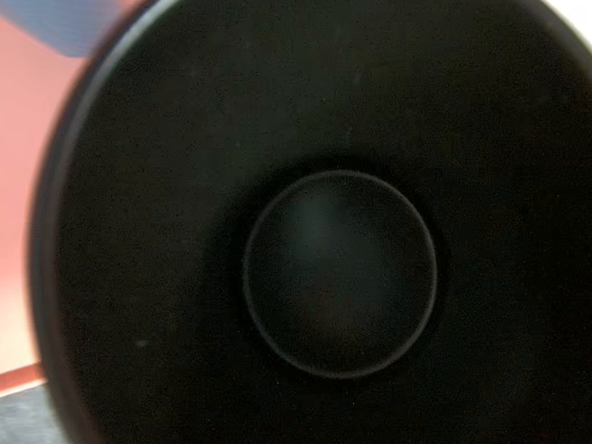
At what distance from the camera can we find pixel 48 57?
28.0 cm

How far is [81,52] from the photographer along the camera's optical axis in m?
0.276

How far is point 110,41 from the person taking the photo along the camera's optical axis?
0.058m

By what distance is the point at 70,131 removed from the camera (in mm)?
57

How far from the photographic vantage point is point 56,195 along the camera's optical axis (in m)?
0.056

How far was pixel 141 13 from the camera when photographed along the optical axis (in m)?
0.058

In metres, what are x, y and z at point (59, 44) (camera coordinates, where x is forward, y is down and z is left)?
(0.263, -0.096, 0.134)

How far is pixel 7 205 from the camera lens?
26.0 cm

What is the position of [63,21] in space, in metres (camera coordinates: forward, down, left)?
(0.240, -0.098, 0.120)

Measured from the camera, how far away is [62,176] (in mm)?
56

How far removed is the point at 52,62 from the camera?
0.279 m
